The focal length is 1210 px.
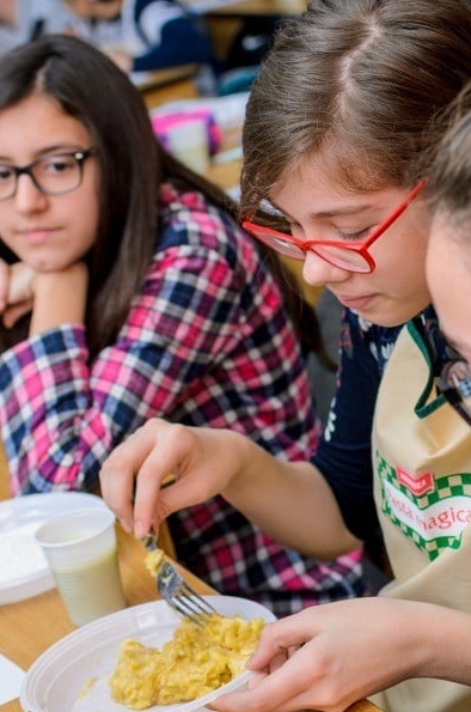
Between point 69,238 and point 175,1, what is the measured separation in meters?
3.67

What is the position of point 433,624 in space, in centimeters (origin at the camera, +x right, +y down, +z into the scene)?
(19, 26, 114)

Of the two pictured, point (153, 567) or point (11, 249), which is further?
point (11, 249)

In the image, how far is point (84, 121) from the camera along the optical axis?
187 cm

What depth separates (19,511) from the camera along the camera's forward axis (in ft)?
5.53

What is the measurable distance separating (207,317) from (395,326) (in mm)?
503

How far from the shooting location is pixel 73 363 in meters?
1.81

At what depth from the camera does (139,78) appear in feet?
15.8

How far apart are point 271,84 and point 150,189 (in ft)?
1.93

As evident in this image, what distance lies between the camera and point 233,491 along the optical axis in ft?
5.09

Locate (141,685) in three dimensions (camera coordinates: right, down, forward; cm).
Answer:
(-9, 33, 120)

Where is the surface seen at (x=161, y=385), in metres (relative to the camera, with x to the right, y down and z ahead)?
(-0.11, 0.04, 1.78)

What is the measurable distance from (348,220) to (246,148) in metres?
0.15

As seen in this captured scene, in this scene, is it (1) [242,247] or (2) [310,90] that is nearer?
(2) [310,90]

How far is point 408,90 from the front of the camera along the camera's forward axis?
1.22 meters

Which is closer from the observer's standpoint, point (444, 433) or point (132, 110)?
point (444, 433)

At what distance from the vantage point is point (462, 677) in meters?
1.15

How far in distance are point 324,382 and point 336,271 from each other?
1198mm

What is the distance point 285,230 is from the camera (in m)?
1.33

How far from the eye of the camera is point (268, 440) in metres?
1.94

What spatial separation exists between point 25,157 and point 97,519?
2.15ft
